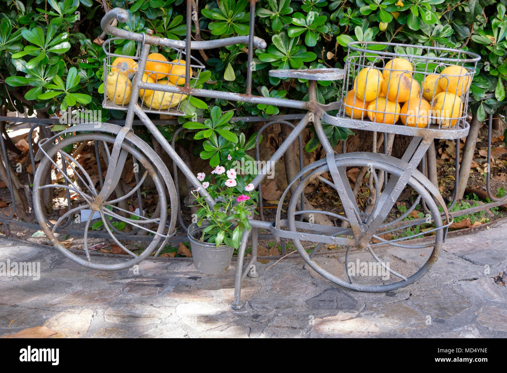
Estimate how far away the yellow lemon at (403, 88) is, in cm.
222.5
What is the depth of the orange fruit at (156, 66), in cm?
264.3
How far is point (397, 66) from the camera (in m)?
2.281
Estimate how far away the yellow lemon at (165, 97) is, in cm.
269.3
